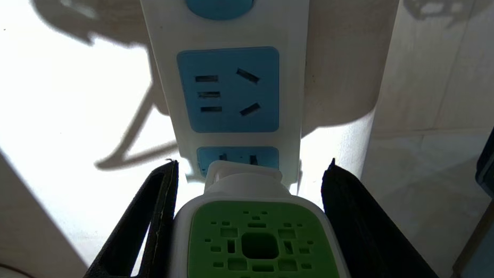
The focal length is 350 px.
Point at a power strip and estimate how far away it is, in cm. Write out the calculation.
Location: (230, 62)
Opposite edges: (162, 86), (303, 86)
Apparent size = 303 - 162 = 141 px
True size ≈ 4.9 cm
Distance = focal length * true size / apparent size = 350 * 4.9 / 141 = 12.2 cm
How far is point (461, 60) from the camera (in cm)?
88.7
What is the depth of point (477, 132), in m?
1.046
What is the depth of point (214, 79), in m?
0.118
